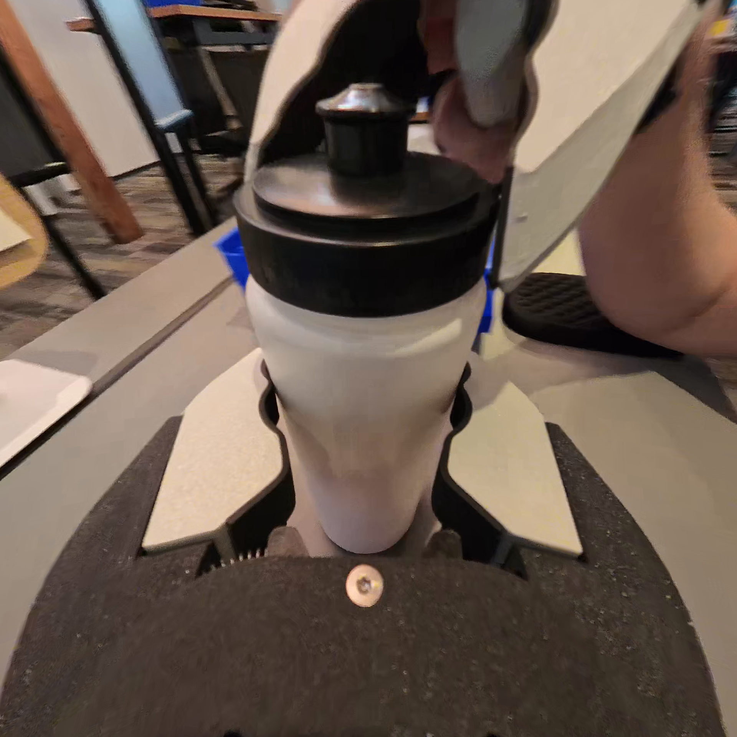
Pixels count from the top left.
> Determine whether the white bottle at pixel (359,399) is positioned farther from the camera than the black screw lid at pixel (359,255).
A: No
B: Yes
B
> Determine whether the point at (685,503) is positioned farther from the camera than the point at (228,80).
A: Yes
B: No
B
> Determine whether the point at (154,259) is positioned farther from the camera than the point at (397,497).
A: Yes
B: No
A
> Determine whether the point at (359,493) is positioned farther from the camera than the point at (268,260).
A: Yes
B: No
A
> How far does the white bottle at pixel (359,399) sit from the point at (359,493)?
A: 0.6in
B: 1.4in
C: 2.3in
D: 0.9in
C
